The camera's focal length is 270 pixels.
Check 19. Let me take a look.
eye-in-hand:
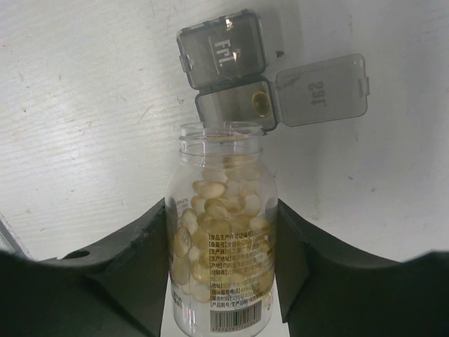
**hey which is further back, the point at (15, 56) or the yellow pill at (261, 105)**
The point at (15, 56).

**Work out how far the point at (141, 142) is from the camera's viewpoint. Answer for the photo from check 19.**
17.4 cm.

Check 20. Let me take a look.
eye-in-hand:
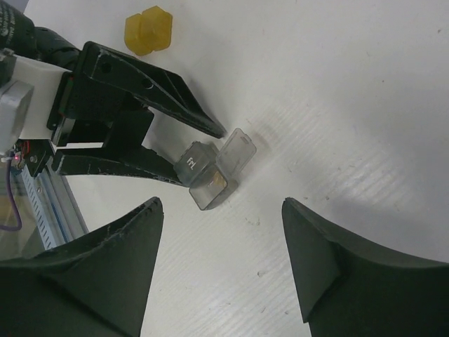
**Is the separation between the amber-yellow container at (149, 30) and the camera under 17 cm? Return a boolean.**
False

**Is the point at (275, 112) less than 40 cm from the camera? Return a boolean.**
True

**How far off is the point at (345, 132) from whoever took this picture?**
20.5 cm.

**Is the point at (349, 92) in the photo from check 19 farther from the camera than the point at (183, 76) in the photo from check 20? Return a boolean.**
False

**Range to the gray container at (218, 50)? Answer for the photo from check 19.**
12.5 cm.

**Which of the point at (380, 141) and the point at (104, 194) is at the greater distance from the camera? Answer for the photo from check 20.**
The point at (104, 194).

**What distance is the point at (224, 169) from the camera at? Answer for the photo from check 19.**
10.6 cm.

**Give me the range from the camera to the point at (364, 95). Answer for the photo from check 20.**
19.9 cm.

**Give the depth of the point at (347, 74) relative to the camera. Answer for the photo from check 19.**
11.9 cm.

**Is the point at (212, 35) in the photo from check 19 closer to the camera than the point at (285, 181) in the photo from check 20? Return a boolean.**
True

